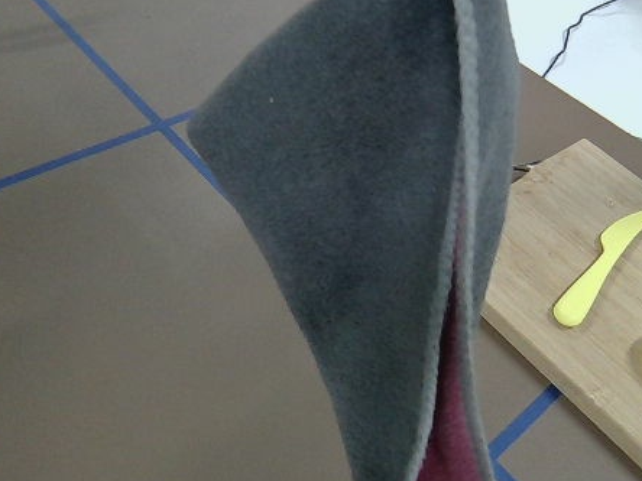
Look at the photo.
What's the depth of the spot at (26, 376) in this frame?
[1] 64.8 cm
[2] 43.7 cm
[2] 43.7 cm
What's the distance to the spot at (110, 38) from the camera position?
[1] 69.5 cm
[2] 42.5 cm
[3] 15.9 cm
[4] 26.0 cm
[1] 69.5 cm
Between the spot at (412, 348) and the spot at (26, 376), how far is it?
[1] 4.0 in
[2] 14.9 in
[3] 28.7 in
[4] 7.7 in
[2] 14.9 in
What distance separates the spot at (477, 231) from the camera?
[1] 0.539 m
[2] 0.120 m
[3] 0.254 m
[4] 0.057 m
[2] 0.120 m
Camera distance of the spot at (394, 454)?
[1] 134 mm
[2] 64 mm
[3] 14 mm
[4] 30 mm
[1] 134 mm
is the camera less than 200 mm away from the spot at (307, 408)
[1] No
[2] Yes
[1] No
